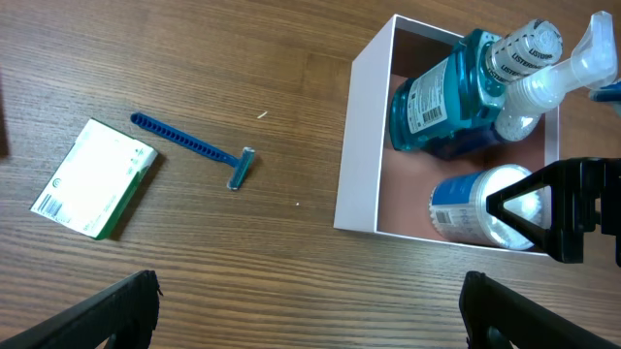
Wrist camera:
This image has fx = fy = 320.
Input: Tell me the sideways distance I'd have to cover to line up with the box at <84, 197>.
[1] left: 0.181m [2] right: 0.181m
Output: 1
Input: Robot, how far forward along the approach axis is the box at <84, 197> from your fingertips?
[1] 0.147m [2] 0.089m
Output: 1
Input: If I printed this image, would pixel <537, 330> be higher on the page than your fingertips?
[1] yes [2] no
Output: 2
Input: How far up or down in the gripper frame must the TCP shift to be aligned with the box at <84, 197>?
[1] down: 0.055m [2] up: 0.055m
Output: 1
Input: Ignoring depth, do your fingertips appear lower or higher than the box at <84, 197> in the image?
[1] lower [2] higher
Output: 1
